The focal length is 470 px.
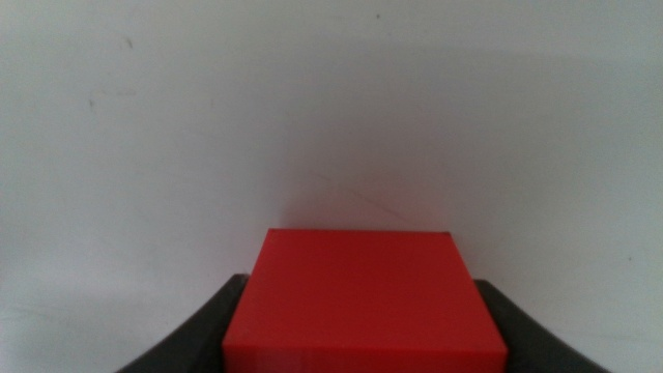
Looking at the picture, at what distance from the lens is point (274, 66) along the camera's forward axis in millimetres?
121

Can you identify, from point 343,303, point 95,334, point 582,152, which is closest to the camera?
point 343,303

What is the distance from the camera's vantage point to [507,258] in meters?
0.131

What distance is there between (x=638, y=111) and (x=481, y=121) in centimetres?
3.7

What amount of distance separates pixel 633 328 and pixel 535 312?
1.08 inches

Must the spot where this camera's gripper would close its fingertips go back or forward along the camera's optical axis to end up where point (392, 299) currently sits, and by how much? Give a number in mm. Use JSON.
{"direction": "back", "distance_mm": 22}

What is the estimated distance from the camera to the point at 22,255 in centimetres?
15.2

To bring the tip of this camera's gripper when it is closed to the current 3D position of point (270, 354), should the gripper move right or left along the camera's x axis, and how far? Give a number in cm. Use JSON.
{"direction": "left", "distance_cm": 1.7}

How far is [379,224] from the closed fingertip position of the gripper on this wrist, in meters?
0.026

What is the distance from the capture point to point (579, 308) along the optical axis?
0.133 m

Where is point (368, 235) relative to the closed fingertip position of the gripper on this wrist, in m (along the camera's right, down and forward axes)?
(0.004, -0.018, 0.011)

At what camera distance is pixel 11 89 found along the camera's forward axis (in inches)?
5.22

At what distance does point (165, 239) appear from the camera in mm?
143

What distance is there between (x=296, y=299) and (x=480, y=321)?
0.121 feet

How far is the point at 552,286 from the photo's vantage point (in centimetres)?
13.2

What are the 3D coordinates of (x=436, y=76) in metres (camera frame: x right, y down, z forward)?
(0.026, -0.027, 0.117)

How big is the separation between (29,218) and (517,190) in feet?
0.475

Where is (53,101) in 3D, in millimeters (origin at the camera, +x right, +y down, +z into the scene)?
(-78, -24, 132)

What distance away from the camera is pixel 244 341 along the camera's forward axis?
3.34 inches

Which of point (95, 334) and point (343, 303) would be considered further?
point (95, 334)

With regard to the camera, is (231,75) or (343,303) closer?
(343,303)

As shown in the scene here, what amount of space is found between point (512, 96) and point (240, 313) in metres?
0.082

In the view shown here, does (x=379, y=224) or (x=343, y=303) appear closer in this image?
(x=343, y=303)

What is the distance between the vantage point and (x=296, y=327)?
0.088 m

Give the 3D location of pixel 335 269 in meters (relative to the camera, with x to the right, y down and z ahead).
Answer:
(0.001, 0.020, 0.109)

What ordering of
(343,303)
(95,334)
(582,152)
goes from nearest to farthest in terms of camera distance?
(343,303)
(582,152)
(95,334)
